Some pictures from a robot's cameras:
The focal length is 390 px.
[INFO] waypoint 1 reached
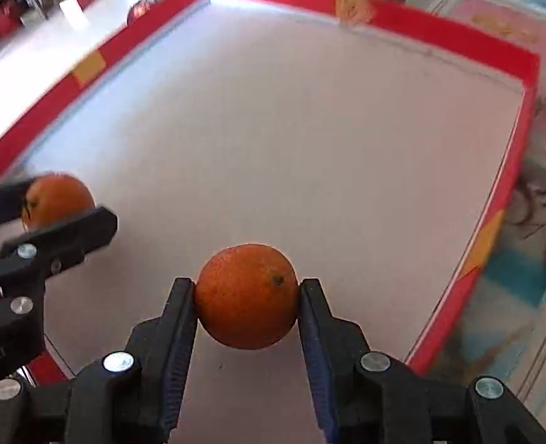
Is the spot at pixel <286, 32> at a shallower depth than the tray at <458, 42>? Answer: No.
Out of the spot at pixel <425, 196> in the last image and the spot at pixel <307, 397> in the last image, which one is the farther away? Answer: Of the spot at pixel <425, 196> in the last image and the spot at pixel <307, 397> in the last image, the one sitting further away is the spot at pixel <425, 196> in the last image.
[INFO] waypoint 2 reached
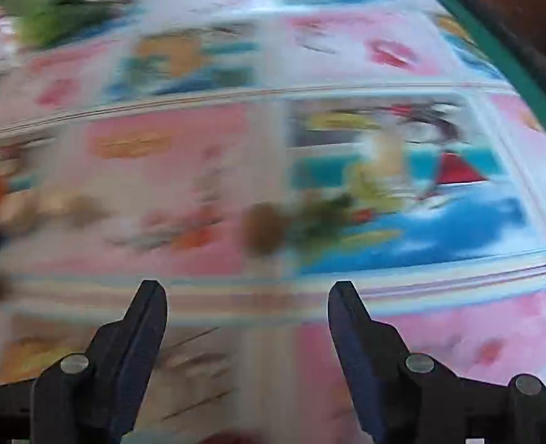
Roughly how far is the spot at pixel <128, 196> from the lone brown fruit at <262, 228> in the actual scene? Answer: The spot at pixel <128, 196> and the lone brown fruit at <262, 228> are 3.1 in apart.
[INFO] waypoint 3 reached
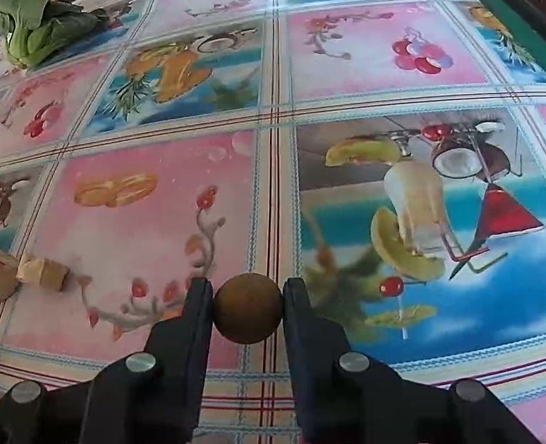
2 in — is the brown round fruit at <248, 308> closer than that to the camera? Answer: No.
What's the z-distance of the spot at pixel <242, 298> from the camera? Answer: The picture puts the spot at pixel <242, 298> at a depth of 4.4 in.
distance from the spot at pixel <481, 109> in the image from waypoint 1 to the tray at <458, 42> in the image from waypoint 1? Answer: Measured in 3D, the distance from the spot at pixel <481, 109> in the image from waypoint 1 to the tray at <458, 42> in the image from waypoint 1 is 1.7 in.
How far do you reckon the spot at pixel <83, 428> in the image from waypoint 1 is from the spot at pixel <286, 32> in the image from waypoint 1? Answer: In the real scene, the spot at pixel <83, 428> in the image from waypoint 1 and the spot at pixel <286, 32> in the image from waypoint 1 are separated by 9.6 in, point to point.
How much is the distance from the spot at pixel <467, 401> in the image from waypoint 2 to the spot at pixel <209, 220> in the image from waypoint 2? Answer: The estimated distance from the spot at pixel <209, 220> in the image from waypoint 2 to the spot at pixel <467, 401> in the image from waypoint 2 is 5.7 in.
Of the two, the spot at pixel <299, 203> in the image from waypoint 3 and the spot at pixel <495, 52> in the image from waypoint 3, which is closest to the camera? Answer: Between the spot at pixel <299, 203> in the image from waypoint 3 and the spot at pixel <495, 52> in the image from waypoint 3, the one that comes first in depth is the spot at pixel <299, 203> in the image from waypoint 3.
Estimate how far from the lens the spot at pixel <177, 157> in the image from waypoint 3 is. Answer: The z-distance from the camera to the spot at pixel <177, 157> in the image from waypoint 3 is 8.0 in.
